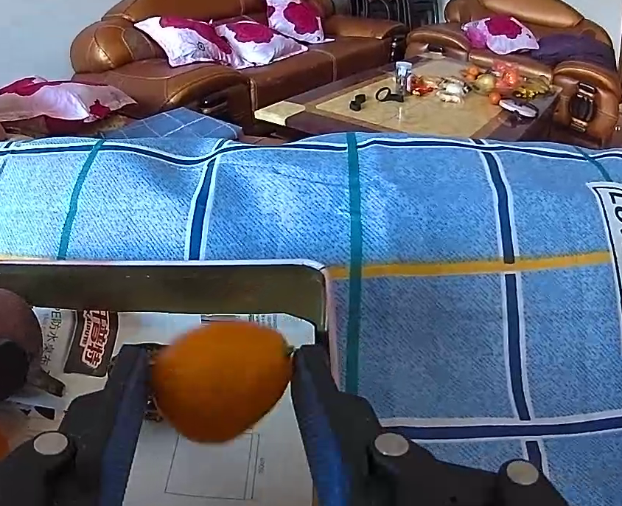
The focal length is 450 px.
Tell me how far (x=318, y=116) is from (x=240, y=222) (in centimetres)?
121.8

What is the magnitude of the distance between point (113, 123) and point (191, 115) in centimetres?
26.3

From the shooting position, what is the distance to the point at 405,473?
0.075 metres

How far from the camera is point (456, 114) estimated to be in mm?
1408

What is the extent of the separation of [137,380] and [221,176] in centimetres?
15.1

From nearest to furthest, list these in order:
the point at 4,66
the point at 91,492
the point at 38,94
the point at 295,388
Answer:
1. the point at 91,492
2. the point at 295,388
3. the point at 38,94
4. the point at 4,66

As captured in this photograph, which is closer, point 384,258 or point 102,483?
point 102,483

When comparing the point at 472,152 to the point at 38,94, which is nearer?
the point at 472,152

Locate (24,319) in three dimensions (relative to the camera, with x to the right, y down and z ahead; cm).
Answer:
(-11.4, 2.8, 15.5)

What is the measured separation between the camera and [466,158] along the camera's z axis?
234 mm

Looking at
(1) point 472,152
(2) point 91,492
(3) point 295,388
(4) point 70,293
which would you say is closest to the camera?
(2) point 91,492

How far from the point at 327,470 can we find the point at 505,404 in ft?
0.420

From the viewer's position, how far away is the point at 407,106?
1445 millimetres

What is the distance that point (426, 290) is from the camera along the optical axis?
20.9 cm

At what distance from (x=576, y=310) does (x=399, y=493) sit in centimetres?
17.0

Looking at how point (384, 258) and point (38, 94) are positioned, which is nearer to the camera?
point (384, 258)

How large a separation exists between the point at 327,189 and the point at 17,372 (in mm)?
165

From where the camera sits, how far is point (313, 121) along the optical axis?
1336mm

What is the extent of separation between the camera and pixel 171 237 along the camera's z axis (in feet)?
0.724

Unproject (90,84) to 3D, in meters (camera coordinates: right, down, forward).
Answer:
(-0.737, -0.585, 1.342)

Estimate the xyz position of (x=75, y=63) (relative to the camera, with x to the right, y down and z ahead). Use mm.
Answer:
(-1232, -1040, 2050)

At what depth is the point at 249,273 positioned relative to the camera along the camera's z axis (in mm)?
189

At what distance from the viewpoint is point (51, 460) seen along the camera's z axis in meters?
0.066
